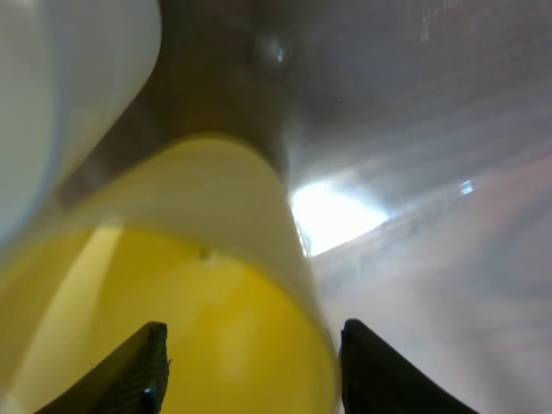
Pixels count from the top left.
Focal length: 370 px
Pixel (190, 51) appears at a camera distance of 12.6 cm.
The photo places pixel (312, 248) at a depth of 16.3 cm.
Between pixel (409, 21) and pixel (536, 335), the one that comes first in depth is pixel (409, 21).
The estimated depth of pixel (190, 121) from the camera is 13.7 cm.
Judging by eye, pixel (547, 43) is 12.6 cm from the camera.
From where the picture was taken, pixel (273, 56) is about 12.7 cm away.
The actual distance between pixel (409, 21) and pixel (273, 56) is close to 4.5 cm.
